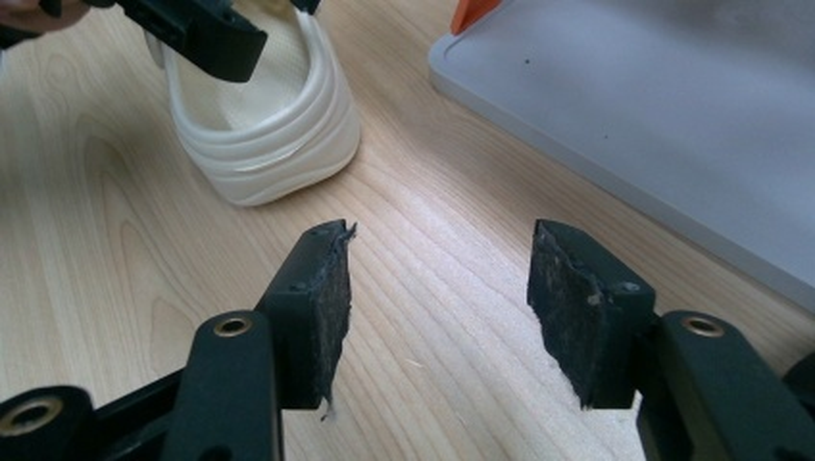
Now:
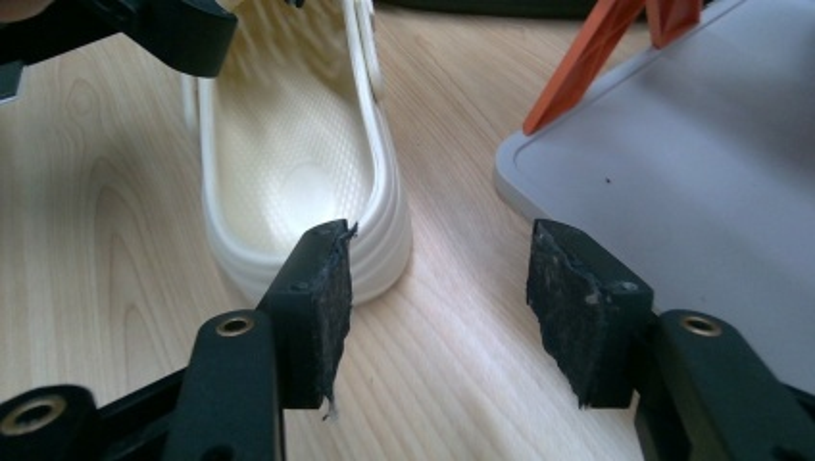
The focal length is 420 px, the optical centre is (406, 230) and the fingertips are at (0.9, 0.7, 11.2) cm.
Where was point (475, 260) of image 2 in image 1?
[416, 141]
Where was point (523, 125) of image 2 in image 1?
[451, 28]
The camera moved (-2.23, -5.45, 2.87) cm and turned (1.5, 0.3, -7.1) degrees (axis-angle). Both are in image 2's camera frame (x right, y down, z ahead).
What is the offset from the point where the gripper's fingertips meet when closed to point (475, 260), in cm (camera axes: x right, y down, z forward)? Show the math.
In image 1: (416, 141)
Lens distortion: small
With the camera's turn undone = (416, 141) rotated by (-1.5, -0.3, 7.1) degrees = (424, 154)
Shift in y = 154 - 260 = -106 px
Pixels from centre = 154 - 230 = -76 px
Depth = (focal length * move down - pixels from centre * move ahead) / shift = (420 * (-5.45) - (-76) * 2.87) / (-106) = (-2289 - (-218.12)) / (-106) = -2070.88 / (-106) = 19.5 cm
Right of the camera = (x - centre x) * depth / focal length = (475 - 406) * 19.5 / 420 = 3.2 cm
Down from the camera = (y - centre y) * depth / focal length = (260 - 230) * 19.5 / 420 = 1.4 cm
Offset = (right, down, depth) - fingertips = (3.2, 1.4, 19.5) - (0.9, 0.7, 11.2) = (2.3, 0.7, 8.3) cm
Between the fingers? no
